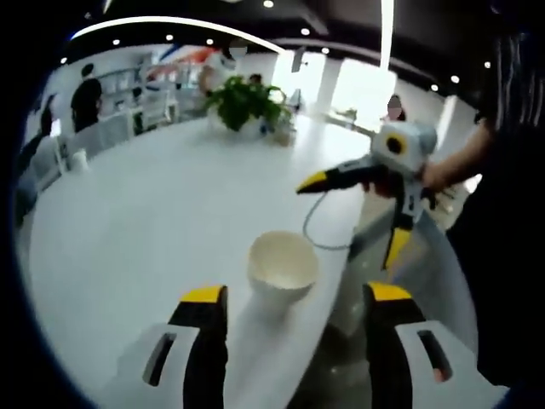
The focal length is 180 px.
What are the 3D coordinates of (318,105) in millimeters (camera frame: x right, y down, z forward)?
(756, -3060, 4649)

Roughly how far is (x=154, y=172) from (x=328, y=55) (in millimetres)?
5705

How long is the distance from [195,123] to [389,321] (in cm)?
129.1

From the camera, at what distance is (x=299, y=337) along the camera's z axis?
0.20m

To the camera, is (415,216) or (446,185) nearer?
(415,216)

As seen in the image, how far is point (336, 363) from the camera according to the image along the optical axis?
184mm

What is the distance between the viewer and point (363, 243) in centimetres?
36.7

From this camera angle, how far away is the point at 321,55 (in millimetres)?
3831

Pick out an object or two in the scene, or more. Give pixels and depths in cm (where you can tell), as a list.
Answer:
- potted plant [247, 102]: 63.0 cm
- white paper cup [283, 264]
- white table [145, 221]: 29.3 cm
- thin cable [306, 222]

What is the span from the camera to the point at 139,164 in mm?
467

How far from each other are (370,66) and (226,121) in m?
5.25

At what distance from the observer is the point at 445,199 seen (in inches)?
86.60

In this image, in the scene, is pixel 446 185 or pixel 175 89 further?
pixel 175 89

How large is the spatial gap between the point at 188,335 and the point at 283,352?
191 mm

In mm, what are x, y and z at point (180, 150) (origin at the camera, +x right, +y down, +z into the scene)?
(-449, -238, 598)

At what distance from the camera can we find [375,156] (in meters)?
0.23

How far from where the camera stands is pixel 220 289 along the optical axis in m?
0.10

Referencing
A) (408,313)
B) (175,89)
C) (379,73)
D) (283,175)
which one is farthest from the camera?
(379,73)
